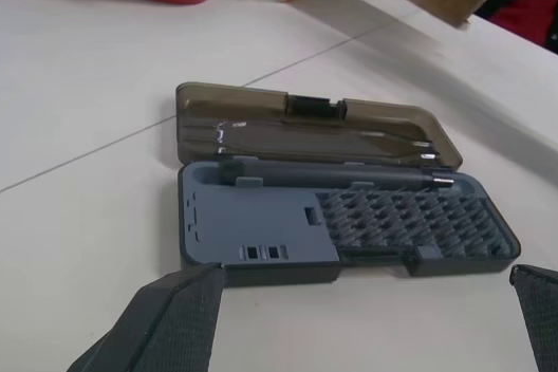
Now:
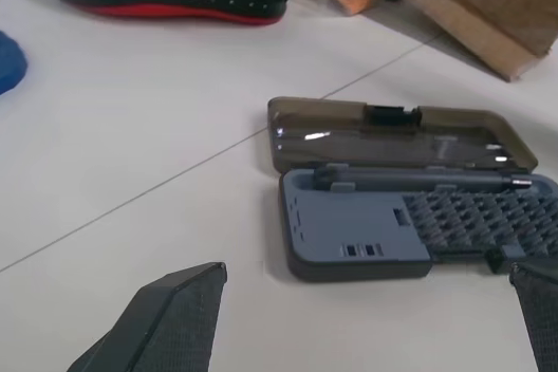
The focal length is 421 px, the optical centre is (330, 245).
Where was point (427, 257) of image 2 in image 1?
[336, 259]
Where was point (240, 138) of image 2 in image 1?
[143, 126]
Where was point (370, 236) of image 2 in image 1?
[275, 236]
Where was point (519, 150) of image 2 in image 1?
[446, 148]
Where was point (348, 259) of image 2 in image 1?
[248, 262]
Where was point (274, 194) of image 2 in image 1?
[174, 189]
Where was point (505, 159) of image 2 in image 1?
[431, 156]
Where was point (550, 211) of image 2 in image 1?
[470, 212]
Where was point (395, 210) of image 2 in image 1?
[307, 209]
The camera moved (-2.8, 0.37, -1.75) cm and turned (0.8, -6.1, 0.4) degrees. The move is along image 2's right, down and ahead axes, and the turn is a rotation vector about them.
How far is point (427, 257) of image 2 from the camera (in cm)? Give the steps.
Same point in image 1: (336, 259)
Lens distortion: small
With the camera's turn undone = (336, 259) rotated by (-0.8, 6.1, -0.4) degrees = (381, 265)
Shift in x = 381 - 427 = -46 px
Pixels from centre = 381 - 330 = 51 px
Depth = (focal length * move right - pixels from centre * move ahead) / shift = (421 * (-2.8) - 51 * (-1.75)) / (-46) = (-1178.8 - (-89.25)) / (-46) = -1089.55 / (-46) = 23.7 cm
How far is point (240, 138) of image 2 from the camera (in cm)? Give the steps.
Same point in image 1: (143, 126)
Lens distortion: small
With the camera's turn undone = (143, 126) rotated by (-0.8, 6.1, -0.4) degrees = (194, 138)
Shift in x = 194 - 240 = -46 px
Pixels from centre = 194 - 330 = -136 px
Depth = (focal length * move right - pixels from centre * move ahead) / shift = (421 * (-2.8) - (-136) * (-1.75)) / (-46) = (-1178.8 - 238) / (-46) = -1416.8 / (-46) = 30.8 cm
